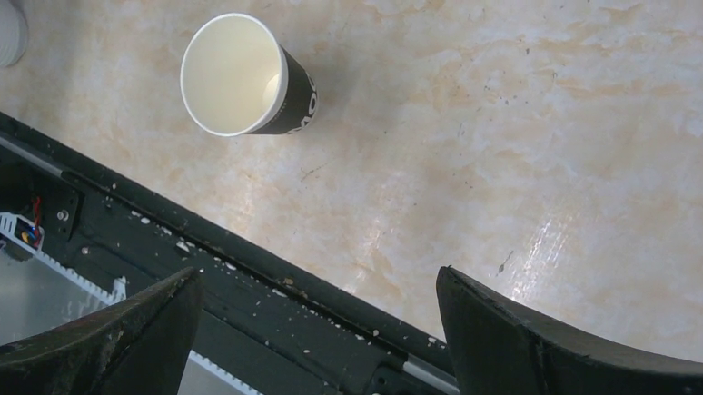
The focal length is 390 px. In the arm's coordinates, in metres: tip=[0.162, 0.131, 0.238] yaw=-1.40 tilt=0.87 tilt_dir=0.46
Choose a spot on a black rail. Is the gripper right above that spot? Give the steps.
Black rail: at (244, 272)
Going straight down, the gripper lands at: (404, 231)
Gap right in the image: about -0.173 m
Gap up in the image: about -0.051 m
Image right, in the arm's axes = (cos(yaw), sin(yaw)) = (cos(-1.40), sin(-1.40)) = (0.170, -0.985)
Image up, in the arm's axes = (-sin(yaw), cos(yaw)) = (0.985, 0.170)
Move = gap right * image right + gap up * image up = -0.173 * (0.170, -0.985) + (-0.051) * (0.985, 0.170) = (-0.080, 0.162) m
New position = tip + move = (0.162, 0.131) + (-0.080, 0.162) = (0.082, 0.293) m
Length of the move = sqrt((-0.080)^2 + 0.162^2) = 0.181 m
Lined up (within 0.02 m)? 0.181 >= 0.02, so no
